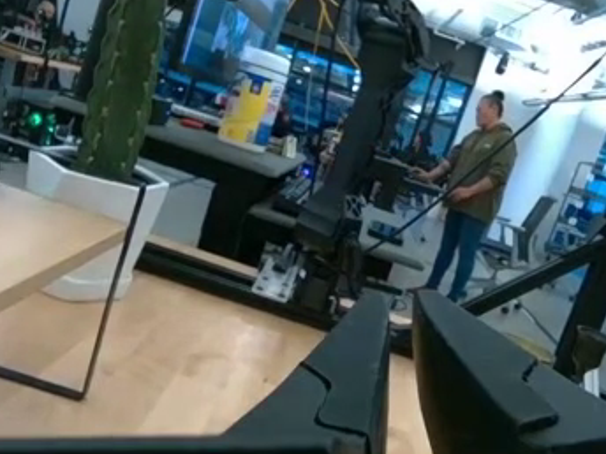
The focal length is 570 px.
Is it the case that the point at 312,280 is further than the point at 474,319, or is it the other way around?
the point at 312,280

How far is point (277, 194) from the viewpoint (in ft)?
3.952

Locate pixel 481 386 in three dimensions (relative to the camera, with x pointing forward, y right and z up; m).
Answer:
(0.067, 0.021, -0.019)

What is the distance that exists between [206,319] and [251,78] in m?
0.696

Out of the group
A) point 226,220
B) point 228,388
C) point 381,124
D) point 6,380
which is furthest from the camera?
point 226,220

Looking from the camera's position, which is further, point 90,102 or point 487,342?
point 90,102

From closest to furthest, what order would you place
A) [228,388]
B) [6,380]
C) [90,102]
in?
[6,380]
[228,388]
[90,102]

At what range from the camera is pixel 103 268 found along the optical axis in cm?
63.5

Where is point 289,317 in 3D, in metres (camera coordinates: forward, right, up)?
(0.786, -0.016, -0.123)

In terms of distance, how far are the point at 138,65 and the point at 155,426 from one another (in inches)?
14.58

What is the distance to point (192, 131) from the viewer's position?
1.293 m

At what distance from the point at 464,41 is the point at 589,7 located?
3.217 feet

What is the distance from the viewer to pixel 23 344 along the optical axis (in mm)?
517

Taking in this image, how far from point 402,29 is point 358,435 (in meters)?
0.673

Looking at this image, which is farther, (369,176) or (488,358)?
(369,176)

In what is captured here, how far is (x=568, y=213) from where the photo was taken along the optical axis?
4.678 metres

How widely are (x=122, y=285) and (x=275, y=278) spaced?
242 millimetres

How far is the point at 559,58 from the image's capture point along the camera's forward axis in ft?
14.929

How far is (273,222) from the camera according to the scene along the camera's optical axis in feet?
3.655

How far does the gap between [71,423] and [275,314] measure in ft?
1.228

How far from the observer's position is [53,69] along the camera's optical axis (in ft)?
15.065

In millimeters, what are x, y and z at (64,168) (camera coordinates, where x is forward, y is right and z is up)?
(582, -236, 59)

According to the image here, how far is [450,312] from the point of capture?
0.306ft
